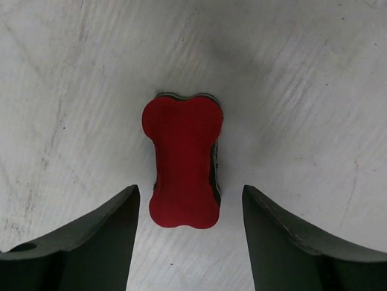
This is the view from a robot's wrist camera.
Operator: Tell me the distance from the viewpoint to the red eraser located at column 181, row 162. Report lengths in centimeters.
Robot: 14.5 centimeters
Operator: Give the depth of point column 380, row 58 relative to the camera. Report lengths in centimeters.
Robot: 14.0 centimeters
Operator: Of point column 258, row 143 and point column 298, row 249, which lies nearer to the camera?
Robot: point column 298, row 249
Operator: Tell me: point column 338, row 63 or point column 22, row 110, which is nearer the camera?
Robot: point column 338, row 63
